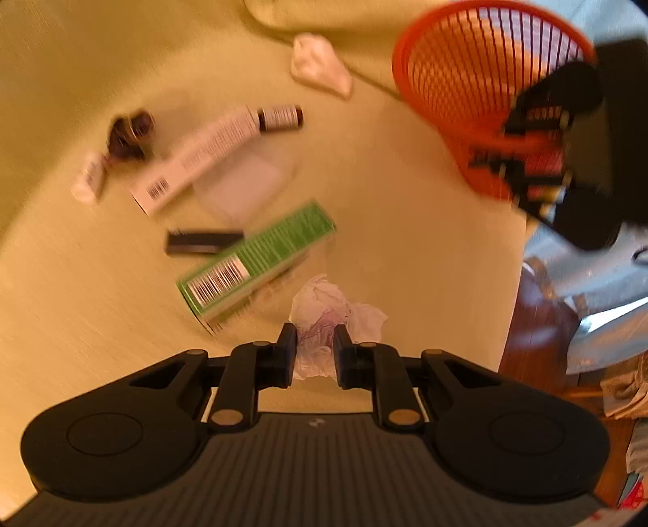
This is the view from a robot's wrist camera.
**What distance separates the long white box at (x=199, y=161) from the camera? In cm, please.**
22.9cm.

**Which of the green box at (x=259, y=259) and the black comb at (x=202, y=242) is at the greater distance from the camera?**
The black comb.

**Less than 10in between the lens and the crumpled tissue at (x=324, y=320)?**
Yes.

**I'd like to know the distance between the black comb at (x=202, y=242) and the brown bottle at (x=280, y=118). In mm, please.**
150mm.

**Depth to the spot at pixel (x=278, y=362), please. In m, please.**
0.100m.

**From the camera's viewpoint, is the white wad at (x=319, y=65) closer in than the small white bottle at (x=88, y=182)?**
No.

